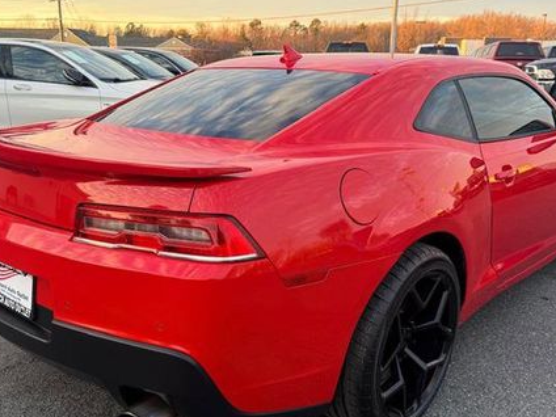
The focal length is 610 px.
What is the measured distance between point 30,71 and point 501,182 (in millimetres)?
6344

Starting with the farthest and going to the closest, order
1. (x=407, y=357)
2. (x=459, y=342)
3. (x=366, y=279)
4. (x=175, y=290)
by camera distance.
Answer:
(x=459, y=342) > (x=407, y=357) > (x=366, y=279) > (x=175, y=290)

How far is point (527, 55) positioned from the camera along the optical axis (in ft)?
69.8

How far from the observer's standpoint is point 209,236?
69.4 inches

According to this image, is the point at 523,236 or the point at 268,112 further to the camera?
the point at 523,236

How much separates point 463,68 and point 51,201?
214 cm

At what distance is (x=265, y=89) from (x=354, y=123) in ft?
1.74

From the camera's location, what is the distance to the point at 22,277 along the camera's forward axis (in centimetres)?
205

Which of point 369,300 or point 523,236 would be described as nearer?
point 369,300

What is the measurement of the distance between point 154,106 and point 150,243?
4.38 feet

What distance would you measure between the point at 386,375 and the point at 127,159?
1270 millimetres

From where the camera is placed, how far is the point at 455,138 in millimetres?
2801

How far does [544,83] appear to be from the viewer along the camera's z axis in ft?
53.9

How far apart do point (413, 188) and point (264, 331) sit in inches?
34.7

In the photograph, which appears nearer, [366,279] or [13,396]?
[366,279]

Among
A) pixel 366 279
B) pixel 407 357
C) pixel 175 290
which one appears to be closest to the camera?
pixel 175 290

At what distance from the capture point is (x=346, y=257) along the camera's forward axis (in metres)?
2.01

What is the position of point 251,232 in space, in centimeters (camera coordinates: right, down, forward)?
(-8, 7, 178)

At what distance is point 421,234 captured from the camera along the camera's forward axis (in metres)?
2.33

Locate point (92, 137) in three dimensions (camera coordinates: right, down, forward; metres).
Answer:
(-0.76, -0.29, 2.53)

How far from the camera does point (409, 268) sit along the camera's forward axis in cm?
226

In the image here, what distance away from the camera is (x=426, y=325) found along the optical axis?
254cm

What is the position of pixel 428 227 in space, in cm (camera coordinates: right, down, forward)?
(58, 7, 237)
